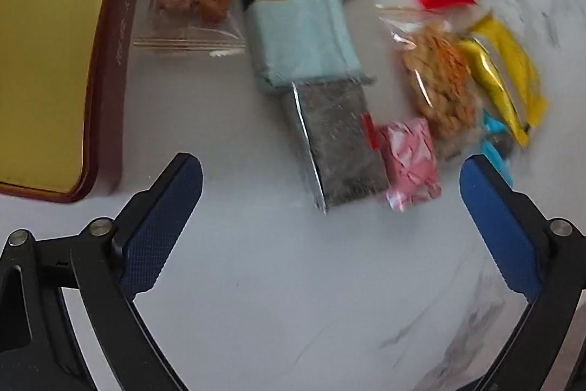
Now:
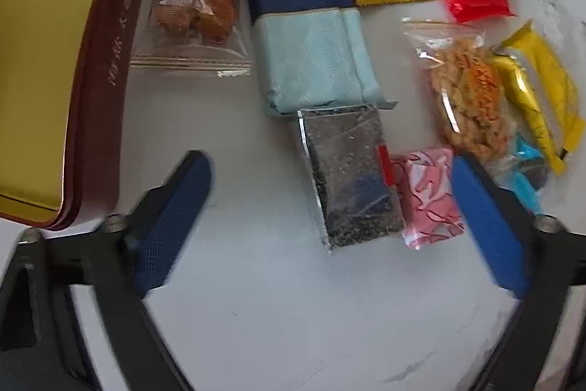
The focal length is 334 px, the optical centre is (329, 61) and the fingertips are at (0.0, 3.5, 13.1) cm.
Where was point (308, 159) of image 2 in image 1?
[302, 126]
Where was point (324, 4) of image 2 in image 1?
out of view
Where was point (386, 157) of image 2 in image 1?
[370, 125]
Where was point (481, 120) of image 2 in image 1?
[451, 95]
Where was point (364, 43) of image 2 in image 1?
[346, 26]
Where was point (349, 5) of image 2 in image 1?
out of view
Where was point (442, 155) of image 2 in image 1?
[418, 124]
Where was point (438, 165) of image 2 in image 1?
[416, 133]
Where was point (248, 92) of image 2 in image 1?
[242, 69]
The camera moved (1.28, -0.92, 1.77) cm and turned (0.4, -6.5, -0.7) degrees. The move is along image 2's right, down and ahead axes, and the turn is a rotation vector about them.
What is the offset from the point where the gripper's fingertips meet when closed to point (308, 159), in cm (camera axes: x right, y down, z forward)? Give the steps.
Same point in image 1: (302, 126)
Lens distortion: small
Corrected for the turn = (302, 126) rotated by (-0.4, 6.5, 0.7) degrees = (339, 128)
Shift in x = 339 - 308 = 31 px
Pixels from centre = 339 - 329 = 10 px
Depth = (focal length × move right - pixels from centre × move ahead) / shift = (334 × 1.28 - 10 × 1.77) / 31 = (427.52 - 17.7) / 31 = 409.82 / 31 = 13.2 cm
Right of the camera = (x - centre x) × depth / focal length = (308 - 329) × 13.2 / 334 = -0.8 cm
Down from the camera = (y - centre y) × depth / focal length = (159 - 61) × 13.2 / 334 = 3.9 cm
From the fingertips = (right, down, depth) - fingertips = (-0.8, 3.9, 13.2) - (0.0, 3.5, 13.1) = (-0.8, 0.4, 0.1) cm
Between the fingers? yes
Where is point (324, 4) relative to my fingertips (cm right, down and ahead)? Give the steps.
Same point in image 1: out of view, so can't triangulate
Depth by eye ≈ 16.2 cm
Right of the camera = (x - centre x) × depth / focal length = (324 - 329) × 16.2 / 334 = -0.2 cm
Down from the camera = (y - centre y) × depth / focal length = (4 - 61) × 16.2 / 334 = -2.8 cm
From the fingertips = (right, down, depth) - fingertips = (-0.2, -2.8, 16.2) - (0.0, 3.5, 13.1) = (-0.2, -6.3, 3.1) cm
Between the fingers? no
